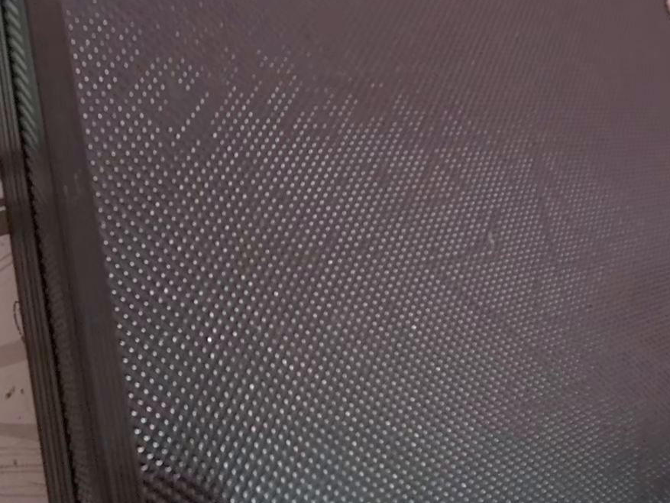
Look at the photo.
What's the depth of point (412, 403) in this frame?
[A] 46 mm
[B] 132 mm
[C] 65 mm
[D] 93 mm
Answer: [B]
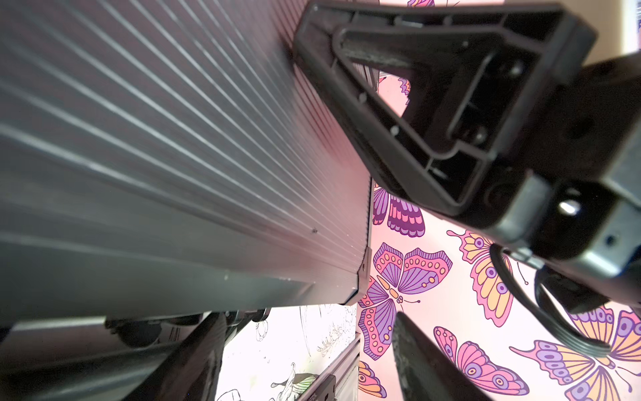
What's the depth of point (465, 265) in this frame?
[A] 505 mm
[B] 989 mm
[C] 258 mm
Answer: [A]
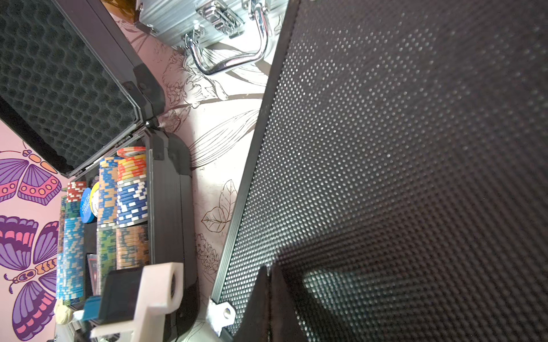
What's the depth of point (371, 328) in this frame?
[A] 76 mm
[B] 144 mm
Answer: [A]
